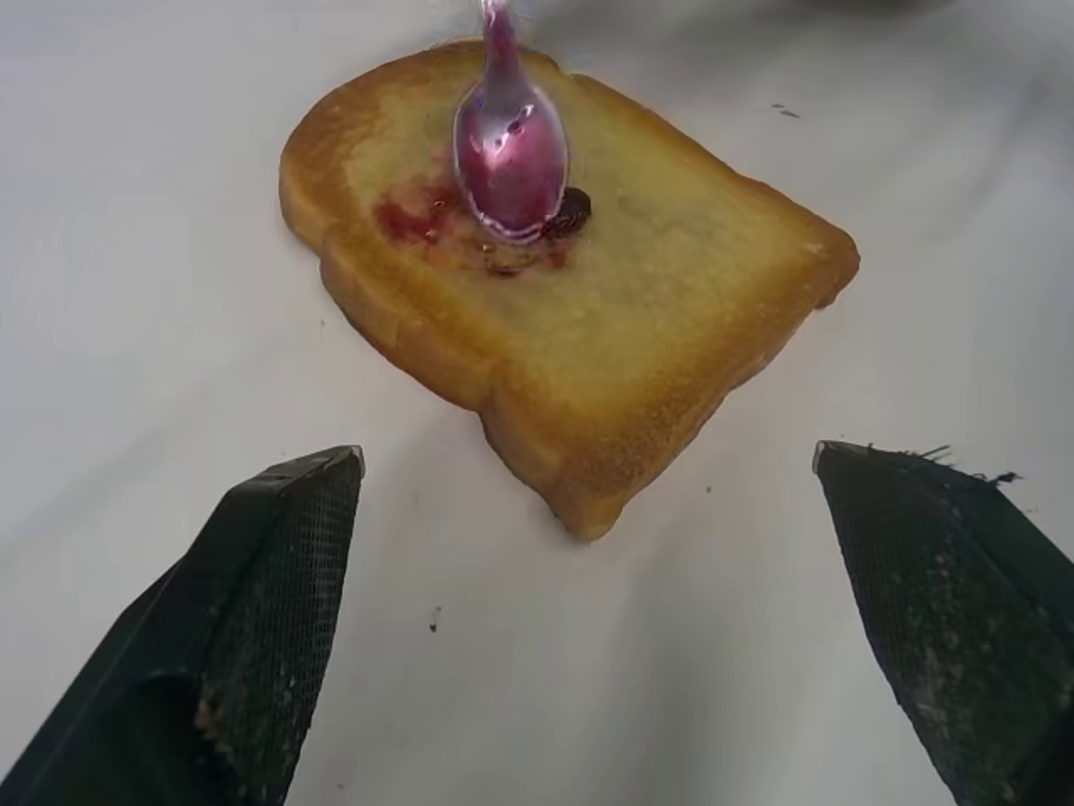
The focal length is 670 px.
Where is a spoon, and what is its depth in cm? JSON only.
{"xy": [509, 138], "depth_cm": 14.4}
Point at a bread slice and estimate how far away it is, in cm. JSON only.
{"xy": [598, 356], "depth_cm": 14.1}
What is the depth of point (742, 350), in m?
0.154
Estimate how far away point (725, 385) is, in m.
0.151
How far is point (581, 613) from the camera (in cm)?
13.6
